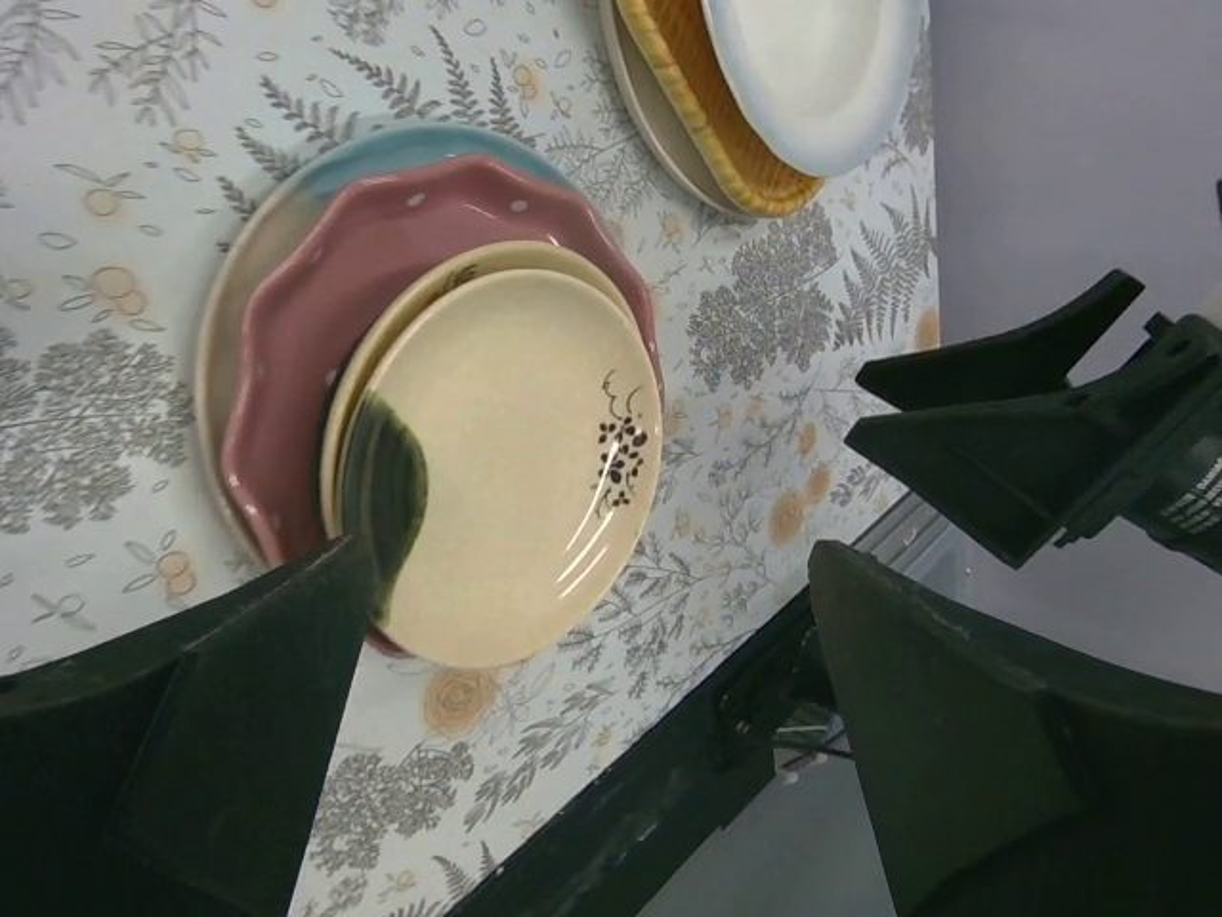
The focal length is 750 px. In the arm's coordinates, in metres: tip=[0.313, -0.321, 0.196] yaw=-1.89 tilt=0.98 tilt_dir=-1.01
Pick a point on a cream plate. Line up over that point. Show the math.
Cream plate: at (503, 256)
Going straight down, the gripper lands at: (342, 476)
Gap right in the picture ≈ 0.059 m
Gap up in the picture ≈ 0.068 m
Picture right, in the arm's axes = (cos(yaw), sin(yaw)) = (cos(-1.89), sin(-1.89)) = (-0.314, -0.949)
Picture up, in the arm's axes = (-sin(yaw), cos(yaw)) = (0.949, -0.314)
Move = gap right × picture right + gap up × picture up = 0.059 × (-0.314, -0.949) + 0.068 × (0.949, -0.314) = (0.046, -0.077) m
Target = tip + move = (0.313, -0.321) + (0.046, -0.077) = (0.359, -0.398) m
Length of the move = √(0.046² + (-0.077)²) = 0.090 m
Already lined up (within 0.02 m)? 0.090 ≥ 0.02, so no
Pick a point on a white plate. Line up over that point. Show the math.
White plate: at (659, 125)
Going straight down, the gripper lands at: (342, 476)
Gap right in the picture ≈ 0.179 m
Gap up in the picture ≈ 0.138 m
Picture right, in the arm's axes = (cos(yaw), sin(yaw)) = (cos(-1.89), sin(-1.89)) = (-0.314, -0.949)
Picture up, in the arm's axes = (-sin(yaw), cos(yaw)) = (0.949, -0.314)
Move = gap right × picture right + gap up × picture up = 0.179 × (-0.314, -0.949) + 0.138 × (0.949, -0.314) = (0.075, -0.213) m
Target = tip + move = (0.313, -0.321) + (0.075, -0.213) = (0.388, -0.534) m
Length of the move = √(0.075² + (-0.213)²) = 0.226 m
Already lined up (within 0.02 m)? 0.226 ≥ 0.02, so no
